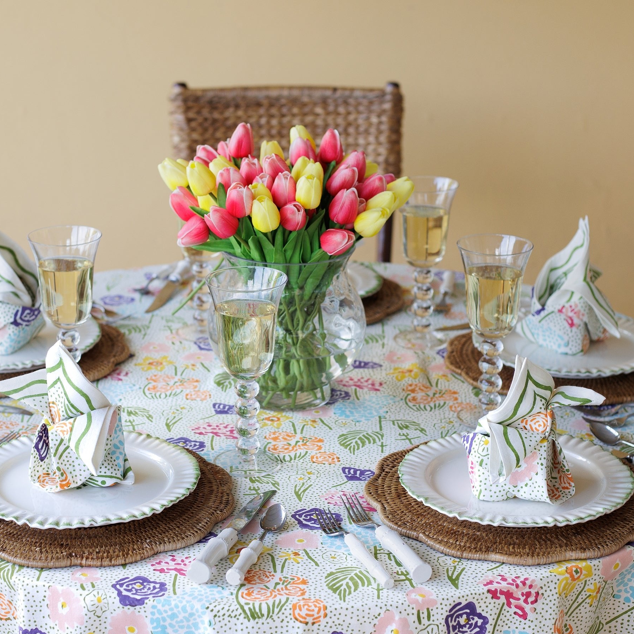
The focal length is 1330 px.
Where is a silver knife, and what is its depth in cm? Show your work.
Location: (225, 540)
Edge pixels: (190, 579), (271, 489)
Size in pixels = √((271 − 190)² + (579 − 489)²) = 121 px
Real size ≈ 14.1 cm
Distance from the camera = focal length × real size / size in pixels = 1330 × 14.1 / 121 = 155.0 cm
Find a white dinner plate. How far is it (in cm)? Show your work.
Location: (458, 499)
Edge pixels: (401, 481), (632, 490)
Size in pixels = √((632 − 401)² + (490 − 481)²) = 231 px
Real size ≈ 29.0 cm
Distance from the camera = focal length × real size / size in pixels = 1330 × 29.0 / 231 = 167.0 cm
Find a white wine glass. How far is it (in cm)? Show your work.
Location: (246, 353)
Edge pixels: (246, 266), (247, 475)
Size in pixels = √((247 − 246)² + (475 − 266)²) = 209 px
Real size ≈ 27.0 cm
Distance from the camera = focal length × real size / size in pixels = 1330 × 27.0 / 209 = 171.8 cm
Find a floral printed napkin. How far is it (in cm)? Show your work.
Location: (70, 427)
Edge pixels: (47, 353), (100, 485)
Size in pixels = √((100 − 47)² + (485 − 353)²) = 142 px
Real size ≈ 17.7 cm
Distance from the camera = focal length × real size / size in pixels = 1330 × 17.7 / 142 = 165.8 cm
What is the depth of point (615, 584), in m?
1.576
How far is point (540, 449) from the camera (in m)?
1.616
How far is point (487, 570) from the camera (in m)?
1.537
